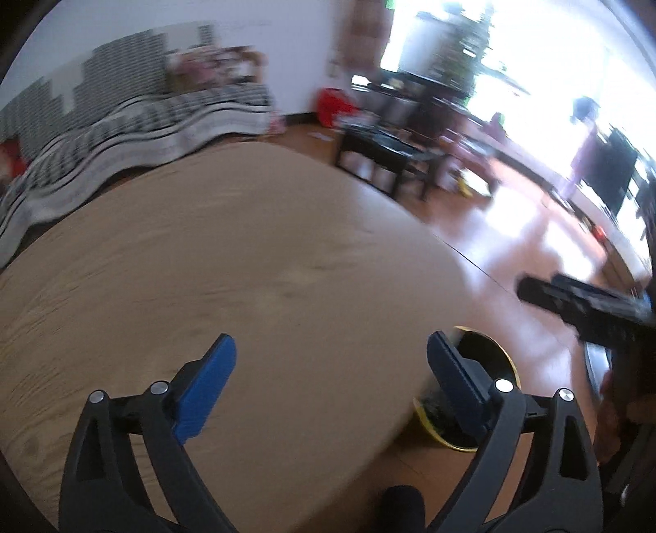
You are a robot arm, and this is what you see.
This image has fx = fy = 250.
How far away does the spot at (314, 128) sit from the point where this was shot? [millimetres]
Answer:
1897 millimetres.
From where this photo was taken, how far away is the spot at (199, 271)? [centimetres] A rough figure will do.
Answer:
Close to 23 centimetres.
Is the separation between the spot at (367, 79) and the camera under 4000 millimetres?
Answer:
Yes.
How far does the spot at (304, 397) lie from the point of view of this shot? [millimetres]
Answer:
Roughly 163 millimetres from the viewpoint.
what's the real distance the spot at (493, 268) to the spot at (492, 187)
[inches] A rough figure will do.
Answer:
approx 33 inches
